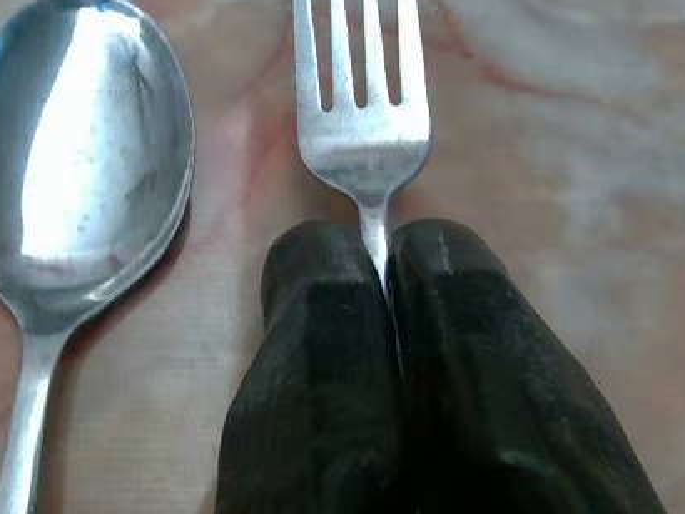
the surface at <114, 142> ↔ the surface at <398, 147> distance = 6 cm.
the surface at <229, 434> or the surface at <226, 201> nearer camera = The surface at <229, 434>.
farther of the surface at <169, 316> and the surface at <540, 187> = The surface at <540, 187>.
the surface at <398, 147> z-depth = 13 cm.
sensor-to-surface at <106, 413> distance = 10 cm.
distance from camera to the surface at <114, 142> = 10 cm.
